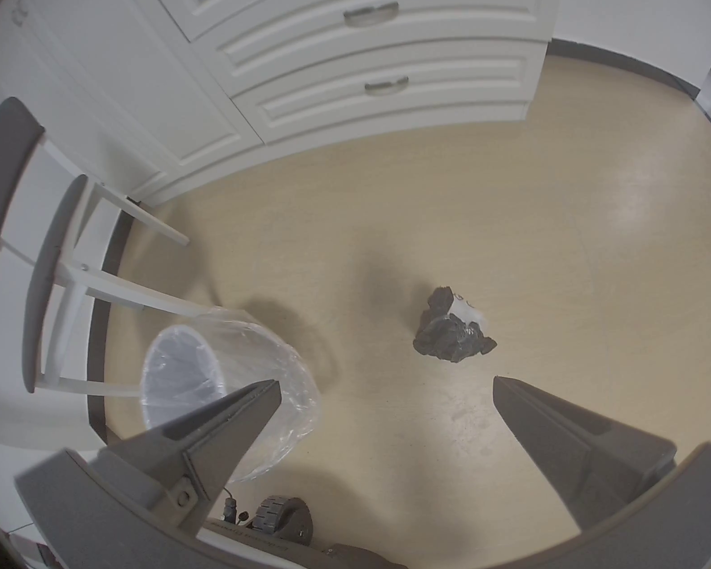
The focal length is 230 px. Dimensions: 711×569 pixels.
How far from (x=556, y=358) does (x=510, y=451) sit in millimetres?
198

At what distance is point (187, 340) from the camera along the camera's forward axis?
0.302 metres

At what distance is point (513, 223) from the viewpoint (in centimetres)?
43.3

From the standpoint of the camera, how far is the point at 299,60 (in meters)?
0.386

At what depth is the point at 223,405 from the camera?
6.9 centimetres

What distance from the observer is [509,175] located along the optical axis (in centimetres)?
46.3

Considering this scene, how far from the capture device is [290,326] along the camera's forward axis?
0.527 metres

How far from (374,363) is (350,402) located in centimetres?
9.2

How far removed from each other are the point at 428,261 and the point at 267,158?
64.5 centimetres

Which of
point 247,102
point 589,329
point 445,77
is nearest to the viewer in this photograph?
point 589,329

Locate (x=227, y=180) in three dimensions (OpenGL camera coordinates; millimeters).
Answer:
(-487, 379, -773)

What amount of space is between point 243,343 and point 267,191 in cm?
52.5

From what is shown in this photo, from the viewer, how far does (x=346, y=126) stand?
59.2 cm

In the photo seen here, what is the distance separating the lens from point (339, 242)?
0.547m

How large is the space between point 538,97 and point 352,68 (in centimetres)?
65.0

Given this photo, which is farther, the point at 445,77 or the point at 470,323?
the point at 445,77

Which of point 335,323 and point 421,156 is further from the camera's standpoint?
point 421,156

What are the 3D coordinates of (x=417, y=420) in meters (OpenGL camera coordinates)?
(0.110, -0.257, -0.396)

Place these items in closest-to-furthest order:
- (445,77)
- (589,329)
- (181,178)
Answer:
(589,329) < (445,77) < (181,178)

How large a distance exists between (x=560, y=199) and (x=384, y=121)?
0.517 metres

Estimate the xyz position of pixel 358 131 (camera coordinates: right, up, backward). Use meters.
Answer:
(0.001, 0.451, -0.611)

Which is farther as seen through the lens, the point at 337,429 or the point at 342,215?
the point at 342,215

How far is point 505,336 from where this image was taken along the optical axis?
1.265 feet
